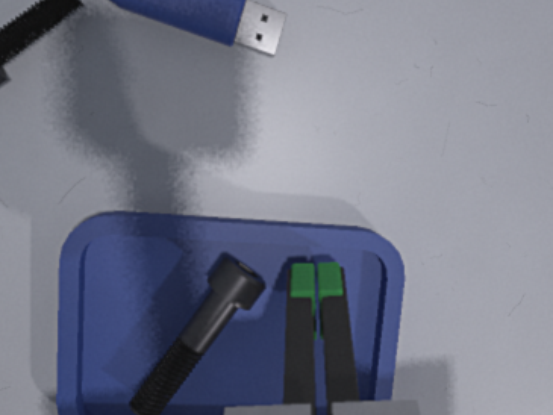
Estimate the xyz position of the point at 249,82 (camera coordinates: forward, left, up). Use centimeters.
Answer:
(18.4, 0.8, 3.6)

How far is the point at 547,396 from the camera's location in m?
0.20

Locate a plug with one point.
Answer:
[188, 2]

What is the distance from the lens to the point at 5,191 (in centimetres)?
18.3

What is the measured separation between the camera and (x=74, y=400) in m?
0.18

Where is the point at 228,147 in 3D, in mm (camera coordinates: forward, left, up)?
(186, 14, 18)

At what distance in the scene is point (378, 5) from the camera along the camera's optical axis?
7.27 inches

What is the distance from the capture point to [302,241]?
0.18m

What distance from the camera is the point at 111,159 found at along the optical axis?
0.603 feet

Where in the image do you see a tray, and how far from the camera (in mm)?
(159, 290), 187 mm

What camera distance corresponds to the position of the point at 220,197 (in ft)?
0.62

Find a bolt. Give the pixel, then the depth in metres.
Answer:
(11,40), 0.169 metres

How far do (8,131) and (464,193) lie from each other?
5.38 inches

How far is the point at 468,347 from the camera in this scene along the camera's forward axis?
20.1 cm
